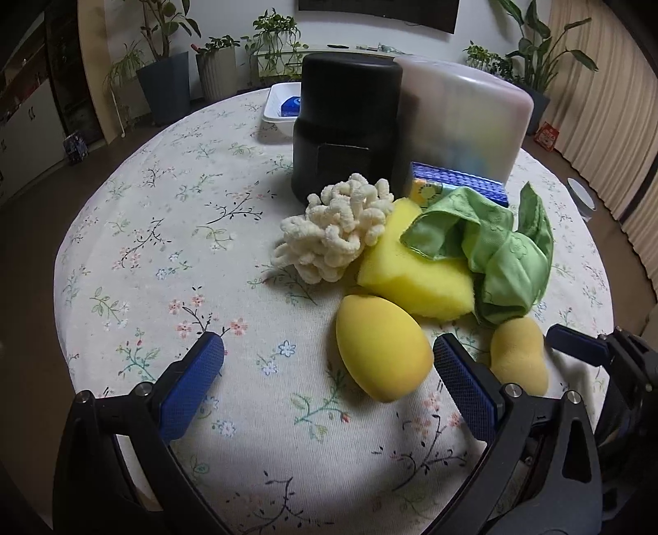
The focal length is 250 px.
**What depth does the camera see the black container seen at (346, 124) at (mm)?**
approx. 143 mm

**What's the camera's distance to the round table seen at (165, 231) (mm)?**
approx. 178 mm

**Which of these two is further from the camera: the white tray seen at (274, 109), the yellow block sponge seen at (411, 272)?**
the white tray

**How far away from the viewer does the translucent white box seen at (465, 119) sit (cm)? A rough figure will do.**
approx. 13 cm

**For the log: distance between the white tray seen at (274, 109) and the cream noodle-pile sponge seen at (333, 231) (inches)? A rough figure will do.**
approx. 10 in

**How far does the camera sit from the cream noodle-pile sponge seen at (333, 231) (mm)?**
approx. 117 mm

